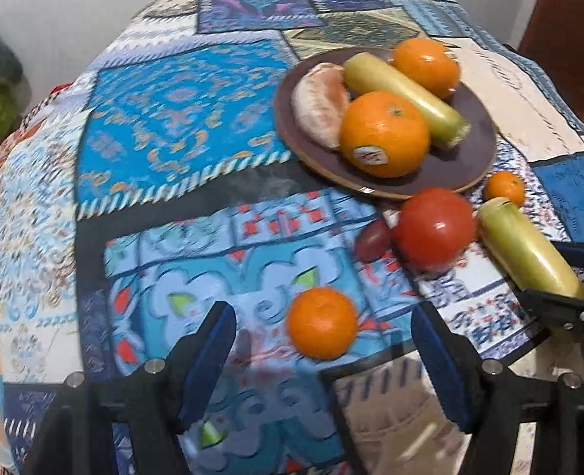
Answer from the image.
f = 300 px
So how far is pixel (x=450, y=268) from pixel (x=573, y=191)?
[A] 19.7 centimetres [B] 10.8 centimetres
[A] 19.7 centimetres
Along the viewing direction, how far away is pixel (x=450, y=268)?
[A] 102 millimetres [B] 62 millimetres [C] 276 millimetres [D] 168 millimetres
[D] 168 millimetres
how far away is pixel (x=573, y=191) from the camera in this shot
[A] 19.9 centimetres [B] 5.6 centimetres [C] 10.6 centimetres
[A] 19.9 centimetres
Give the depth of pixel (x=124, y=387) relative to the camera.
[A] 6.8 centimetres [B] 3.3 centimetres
[A] 6.8 centimetres
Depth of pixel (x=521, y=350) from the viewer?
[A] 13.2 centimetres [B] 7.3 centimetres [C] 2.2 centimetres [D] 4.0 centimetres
[A] 13.2 centimetres
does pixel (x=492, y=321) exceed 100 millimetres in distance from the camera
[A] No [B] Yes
[B] Yes
